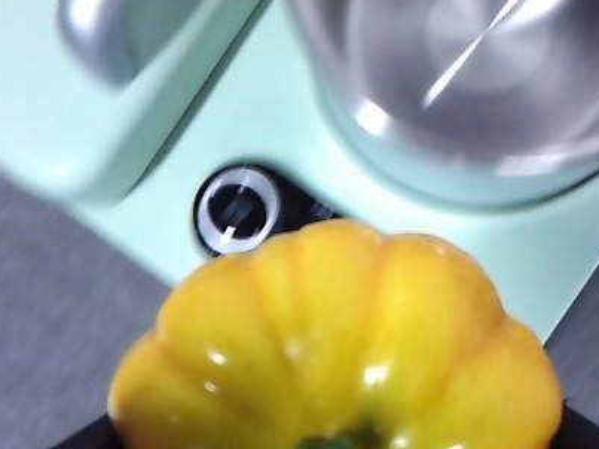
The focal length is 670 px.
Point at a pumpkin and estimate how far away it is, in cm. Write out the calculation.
Location: (338, 427)
Edge pixels: (115, 423), (559, 423)
Span in pixels = 559 - 115 = 444 px
Physical span ≈ 7.2 cm
Distance from the camera = focal length · physical span / span in pixels = 670 · 7.2 / 444 = 10.9 cm
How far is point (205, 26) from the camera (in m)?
0.275
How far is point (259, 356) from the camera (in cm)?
10.5
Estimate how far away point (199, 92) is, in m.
0.300
